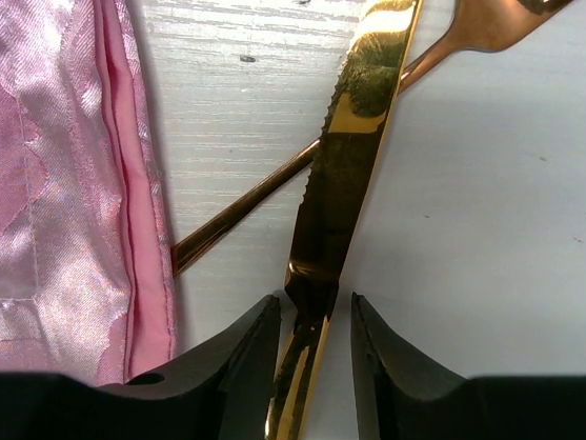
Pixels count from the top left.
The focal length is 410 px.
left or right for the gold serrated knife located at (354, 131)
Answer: right
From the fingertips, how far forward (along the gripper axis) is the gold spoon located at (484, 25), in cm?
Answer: 4.0 cm
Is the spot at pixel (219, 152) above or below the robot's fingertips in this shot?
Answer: above
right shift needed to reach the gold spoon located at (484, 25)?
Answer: yes
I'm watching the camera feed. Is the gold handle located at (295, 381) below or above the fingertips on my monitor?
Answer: below
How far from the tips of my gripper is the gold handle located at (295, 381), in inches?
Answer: 1.3 in
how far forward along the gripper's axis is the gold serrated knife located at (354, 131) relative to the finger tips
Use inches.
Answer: 1.0 in
